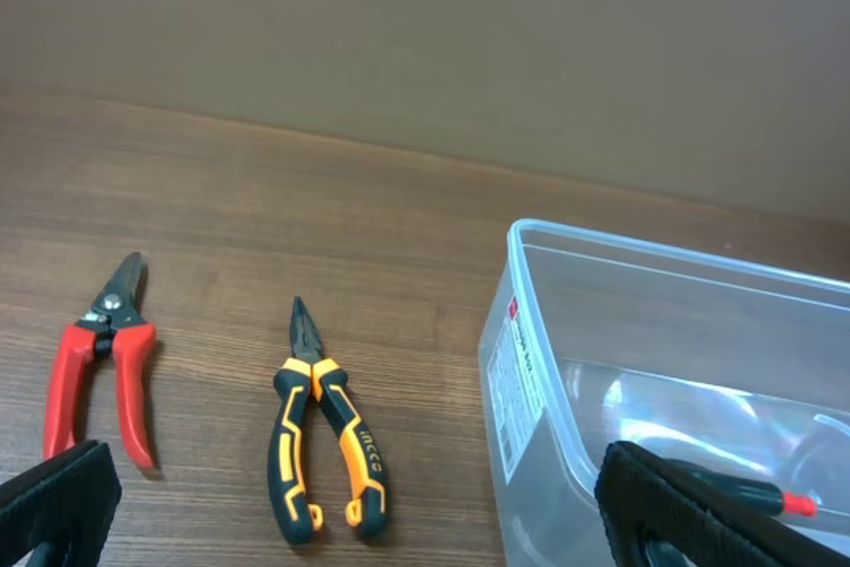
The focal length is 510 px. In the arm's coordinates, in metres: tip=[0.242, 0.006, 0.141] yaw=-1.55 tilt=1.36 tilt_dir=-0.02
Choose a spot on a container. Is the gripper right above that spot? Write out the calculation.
Container: pixel (680, 352)
Where the gripper would land: below the image
Gap right in the image ≈ 0.246 m
Gap up in the image ≈ 0.192 m
Image right, in the arm's axes = (cos(yaw), sin(yaw)) = (cos(-1.55), sin(-1.55)) = (0.021, -1.000)
Image up, in the arm's axes = (-sin(yaw), cos(yaw)) = (1.000, 0.021)
Move = gap right × image right + gap up × image up = 0.246 × (0.021, -1.000) + 0.192 × (1.000, 0.021) = (0.197, -0.242) m
Target = tip + move = (0.242, 0.006) + (0.197, -0.242) = (0.439, -0.236) m
Distance to move = √(0.197² + (-0.242)²) = 0.312 m
Lined up (within 0.02 m)? 0.312 ≥ 0.02, so no
